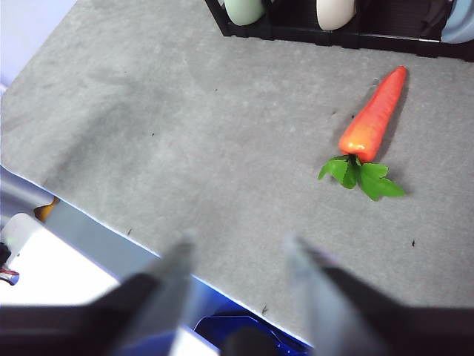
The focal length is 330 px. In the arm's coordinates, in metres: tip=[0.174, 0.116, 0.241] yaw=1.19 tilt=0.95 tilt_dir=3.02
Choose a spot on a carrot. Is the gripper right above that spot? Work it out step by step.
Carrot: pixel (361, 140)
Where the gripper would land: (320, 322)
Gap right in the picture ≈ 0.066 m
Gap up in the picture ≈ 0.169 m
Picture right, in the arm's axes = (cos(yaw), sin(yaw)) = (cos(1.19), sin(1.19)) = (0.372, 0.928)
Picture up, in the arm's axes = (-sin(yaw), cos(yaw)) = (-0.928, 0.372)
Move = gap right · picture right + gap up · picture up = 0.066 · (0.372, 0.928) + 0.169 · (-0.928, 0.372) = (-0.132, 0.124) m
Target = tip + move = (0.174, 0.116) + (-0.132, 0.124) = (0.042, 0.240) m
Distance to move = √((-0.132)² + 0.124²) = 0.181 m
Lined up (within 0.02 m)? 0.181 ≥ 0.02, so no
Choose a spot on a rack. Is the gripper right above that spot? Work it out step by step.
Rack: pixel (407, 26)
Where the gripper would land: (320, 322)
Gap right in the picture ≈ 0.150 m
Gap up in the picture ≈ 0.340 m
Picture right, in the arm's axes = (cos(yaw), sin(yaw)) = (cos(1.19), sin(1.19)) = (0.372, 0.928)
Picture up, in the arm's axes = (-sin(yaw), cos(yaw)) = (-0.928, 0.372)
Move = gap right · picture right + gap up · picture up = 0.150 · (0.372, 0.928) + 0.340 · (-0.928, 0.372) = (-0.260, 0.266) m
Target = tip + move = (0.174, 0.116) + (-0.260, 0.266) = (-0.086, 0.382) m
Distance to move = √((-0.260)² + 0.266²) = 0.372 m
Lined up (within 0.02 m)? 0.372 ≥ 0.02, so no
